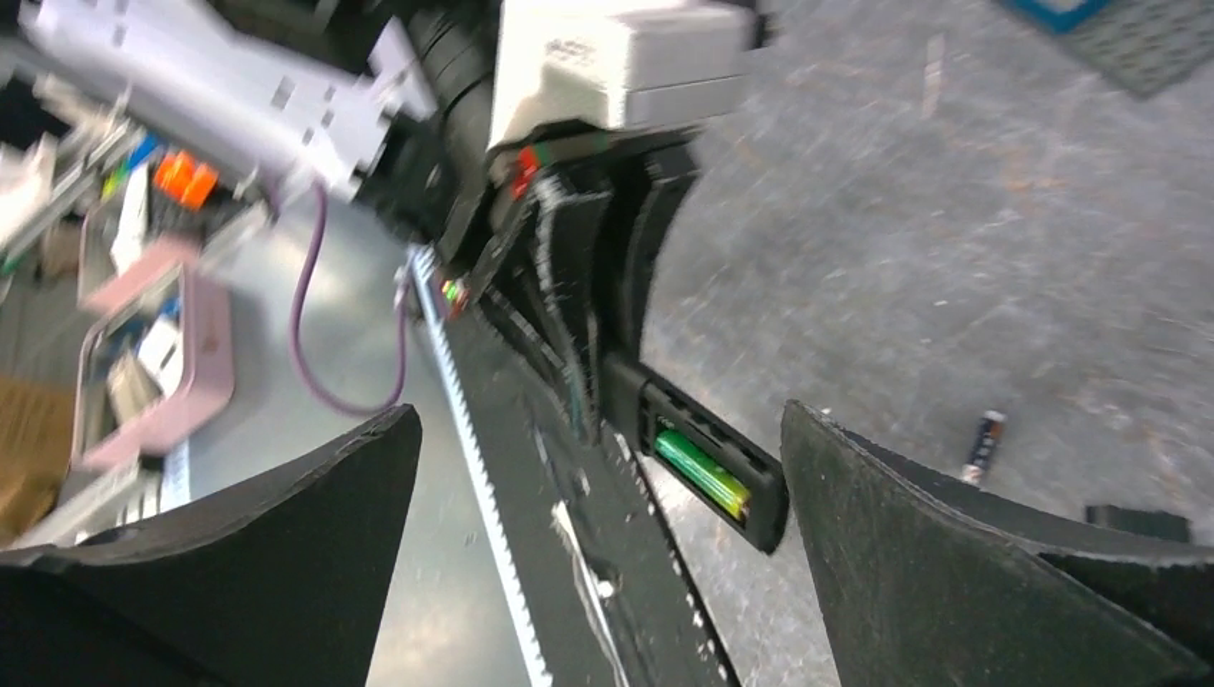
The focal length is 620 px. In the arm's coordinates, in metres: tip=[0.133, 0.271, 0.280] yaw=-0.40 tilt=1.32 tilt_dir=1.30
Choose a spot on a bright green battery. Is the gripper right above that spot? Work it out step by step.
Bright green battery: pixel (676, 450)
Spot straight below the gripper: (693, 470)
Gap right in the picture ≈ -0.007 m
Gap up in the picture ≈ 0.008 m
Picture right, in the arm's axes = (cos(yaw), sin(yaw)) = (cos(-0.40), sin(-0.40)) = (0.921, -0.389)
Picture up, in the arm's axes = (-sin(yaw), cos(yaw)) = (0.389, 0.921)
Move = gap right × picture right + gap up × picture up = -0.007 × (0.921, -0.389) + 0.008 × (0.389, 0.921) = (-0.003, 0.010) m
Target = tip + move = (0.133, 0.271) + (-0.003, 0.010) = (0.130, 0.281) m
Distance to move = √((-0.003)² + 0.010²) = 0.010 m
Lined up (within 0.02 m)? 0.010 < 0.02, so yes
